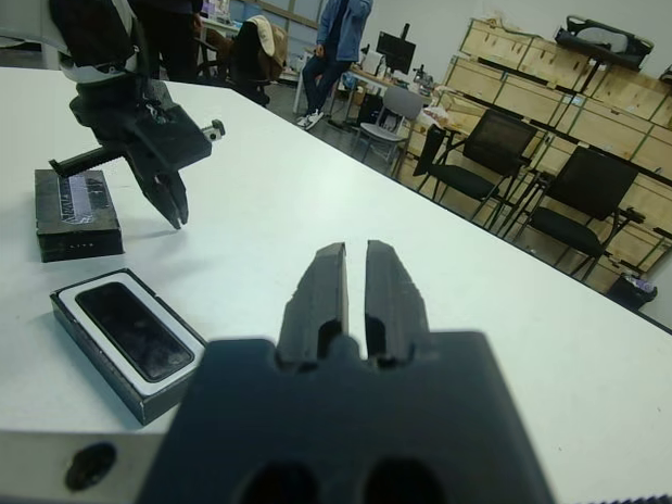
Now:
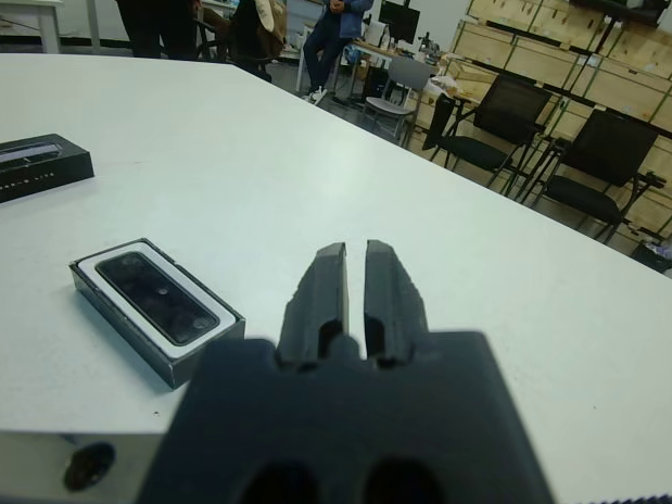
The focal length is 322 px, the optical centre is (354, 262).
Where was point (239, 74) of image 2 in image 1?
[235, 97]
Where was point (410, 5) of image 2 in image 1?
[407, 39]
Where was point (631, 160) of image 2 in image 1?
[612, 195]
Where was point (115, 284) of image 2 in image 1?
[93, 315]
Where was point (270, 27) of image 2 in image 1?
[271, 52]
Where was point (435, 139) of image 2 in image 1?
[426, 166]
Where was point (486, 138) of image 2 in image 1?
[475, 168]
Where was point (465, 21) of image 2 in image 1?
[457, 56]
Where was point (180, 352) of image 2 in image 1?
[152, 389]
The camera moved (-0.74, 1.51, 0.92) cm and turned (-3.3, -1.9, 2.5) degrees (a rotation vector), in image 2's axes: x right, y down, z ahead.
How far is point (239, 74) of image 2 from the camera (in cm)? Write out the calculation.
Same point in image 1: (235, 97)
Lens distortion: small
Corrected for the turn = (235, 97) rotated by (3.3, 1.9, -2.5) degrees = (236, 80)
Disparity in y = 80 - 74 = 6 px, too small to triangulate
Depth ≈ 79.5 cm
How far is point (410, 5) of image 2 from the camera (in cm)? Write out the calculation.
Same point in image 1: (407, 39)
Lens distortion: small
Corrected for the turn = (407, 39) rotated by (3.3, 1.9, -2.5) degrees = (410, 7)
Disparity in y = 7 - 5 = 2 px, too small to triangulate
Depth ≈ 336.8 cm
